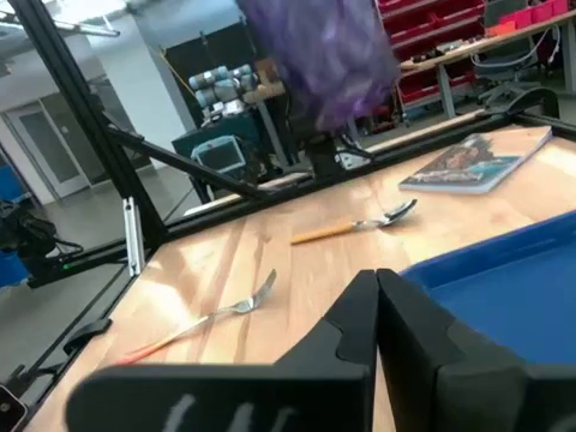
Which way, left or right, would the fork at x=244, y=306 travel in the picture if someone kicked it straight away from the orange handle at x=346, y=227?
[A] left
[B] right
[A] left
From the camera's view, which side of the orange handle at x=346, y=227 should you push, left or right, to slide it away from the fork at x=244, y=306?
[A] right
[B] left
[B] left
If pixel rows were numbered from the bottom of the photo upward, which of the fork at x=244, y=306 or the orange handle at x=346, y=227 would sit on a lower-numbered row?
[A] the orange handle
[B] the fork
[B] the fork
